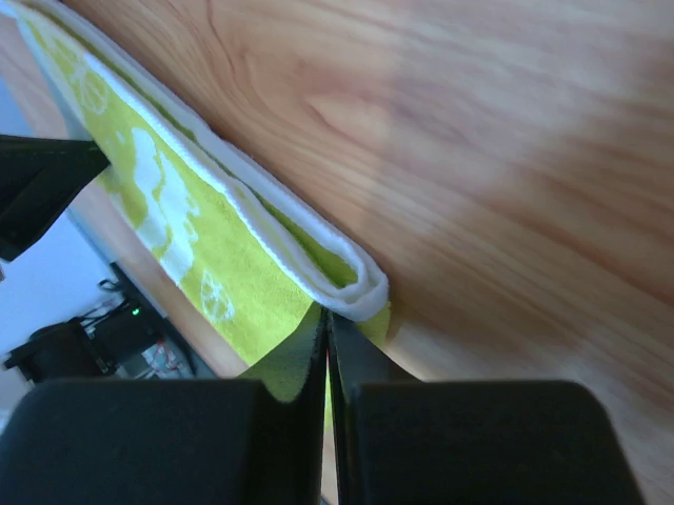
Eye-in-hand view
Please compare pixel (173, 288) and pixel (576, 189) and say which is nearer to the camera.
pixel (576, 189)
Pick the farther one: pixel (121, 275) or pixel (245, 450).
pixel (121, 275)
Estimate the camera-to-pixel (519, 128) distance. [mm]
71
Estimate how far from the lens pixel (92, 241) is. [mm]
633
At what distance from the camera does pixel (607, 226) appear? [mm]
69
